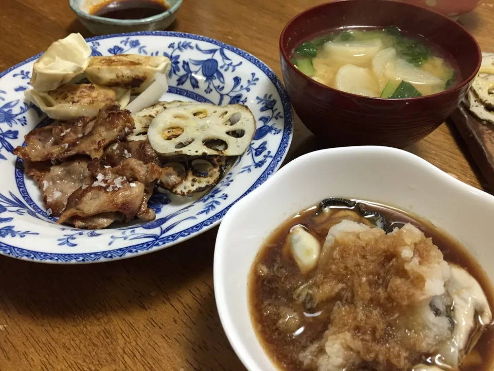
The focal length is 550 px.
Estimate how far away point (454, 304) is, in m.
0.249
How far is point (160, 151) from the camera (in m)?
0.341
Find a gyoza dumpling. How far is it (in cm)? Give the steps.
Position in the image: (76, 100)
Endpoints: (28, 99), (129, 96)
Span in the image = sqrt((129 - 28)^2 + (99 - 96)^2) = 101 px
Physical span ≈ 6.8 cm
Depth = focal length * physical span / span in the image = 550 * 6.8 / 101 = 37.0 cm
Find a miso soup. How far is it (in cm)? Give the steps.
Position in the image: (376, 64)
Endpoints: (293, 54), (456, 71)
Span in the image = sqrt((456 - 293)^2 + (71 - 54)^2) = 164 px
Physical span ≈ 10.9 cm
Depth = focal length * physical span / span in the image = 550 * 10.9 / 164 = 36.6 cm
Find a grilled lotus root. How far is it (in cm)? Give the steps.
Position in the image: (202, 130)
Endpoints: (147, 133), (254, 127)
Span in the image = sqrt((254 - 147)^2 + (133 - 127)^2) = 107 px
Physical span ≈ 6.9 cm
Depth = focal length * physical span / span in the image = 550 * 6.9 / 107 = 35.5 cm
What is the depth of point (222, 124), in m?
0.356
